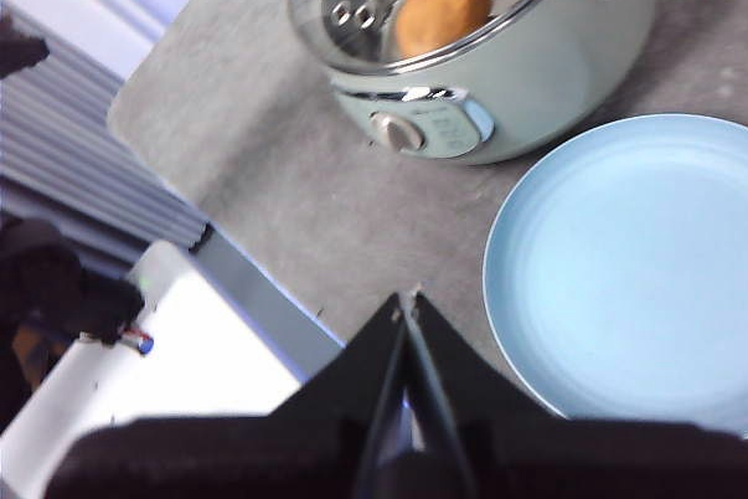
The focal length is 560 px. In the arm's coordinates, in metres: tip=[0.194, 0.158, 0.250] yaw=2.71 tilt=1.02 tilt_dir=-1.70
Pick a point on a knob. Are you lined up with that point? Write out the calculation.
Knob: pixel (398, 133)
Going straight down, the gripper lands at: (591, 459)
Gap right in the picture ≈ -0.077 m
Gap up in the picture ≈ 0.194 m
Picture right, in the arm's axes = (cos(yaw), sin(yaw)) = (cos(2.71), sin(2.71)) = (-0.908, 0.418)
Picture up, in the arm's axes = (-sin(yaw), cos(yaw)) = (-0.418, -0.908)
Move = gap right * picture right + gap up * picture up = -0.077 * (-0.908, 0.418) + 0.194 * (-0.418, -0.908) = (-0.011, -0.208) m
Target = tip + move = (0.194, 0.158) + (-0.011, -0.208) = (0.183, -0.050) m
Distance to move = sqrt((-0.011)^2 + (-0.208)^2) = 0.208 m
Lined up (within 0.02 m)? 0.208 >= 0.02, so no
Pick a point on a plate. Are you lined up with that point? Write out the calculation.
Plate: pixel (638, 272)
Going straight down, the gripper lands at: (591, 459)
Gap right in the picture ≈ 0.048 m
Gap up in the picture ≈ 0.101 m
Picture right, in the arm's axes = (cos(yaw), sin(yaw)) = (cos(2.71), sin(2.71)) = (-0.908, 0.418)
Picture up, in the arm's axes = (-sin(yaw), cos(yaw)) = (-0.418, -0.908)
Move = gap right * picture right + gap up * picture up = 0.048 * (-0.908, 0.418) + 0.101 * (-0.418, -0.908) = (-0.086, -0.072) m
Target = tip + move = (0.194, 0.158) + (-0.086, -0.072) = (0.108, 0.086) m
Distance to move = sqrt((-0.086)^2 + (-0.072)^2) = 0.112 m
Lined up (within 0.02 m)? 0.112 >= 0.02, so no
